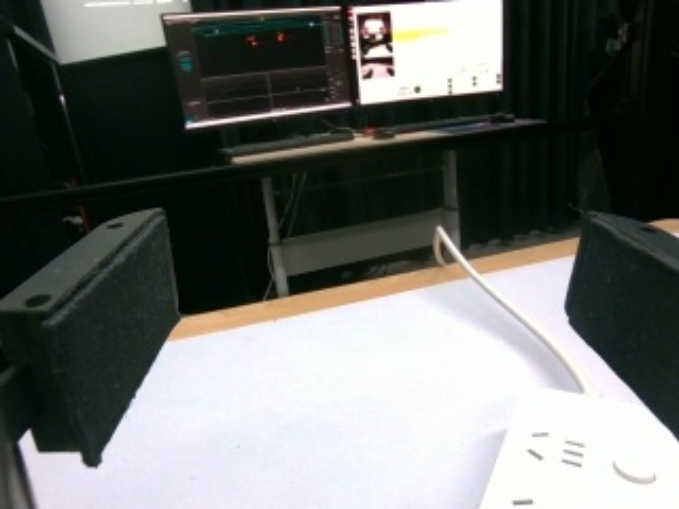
Input: Looking at this photo, what's the depth of the surface at (559, 219)? Measure in meters.
Output: Roughly 2.57 metres
Input: What depth does the camera see the surface at (595, 158) at? Measure in meters.
Output: Roughly 1.51 metres
Input: Say which is nearer to the lens: the surface at (351, 24) or the surface at (520, 107).
Output: The surface at (351, 24)
Input: What depth does the camera see the surface at (54, 374) at? Measure in meters.
Output: Roughly 0.06 metres
Input: For this image, determine the depth of the surface at (565, 384). Measure in meters.
Output: Roughly 0.30 metres
